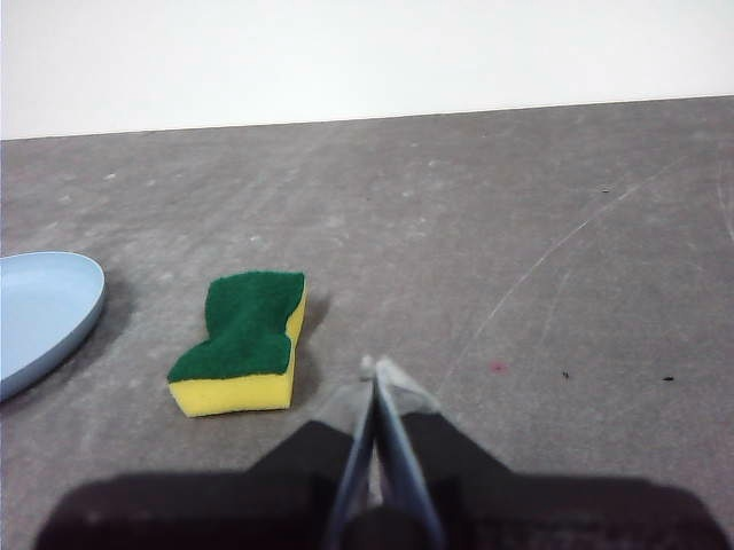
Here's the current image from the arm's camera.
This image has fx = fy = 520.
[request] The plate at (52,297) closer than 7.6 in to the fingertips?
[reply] No
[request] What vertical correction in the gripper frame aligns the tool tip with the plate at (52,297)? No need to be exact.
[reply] Down: 4 in
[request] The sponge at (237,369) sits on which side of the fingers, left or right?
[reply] Left
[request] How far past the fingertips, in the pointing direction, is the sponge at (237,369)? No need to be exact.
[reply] 5 in
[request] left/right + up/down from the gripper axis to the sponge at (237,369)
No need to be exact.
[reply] Left: 3 in; down: 3 in
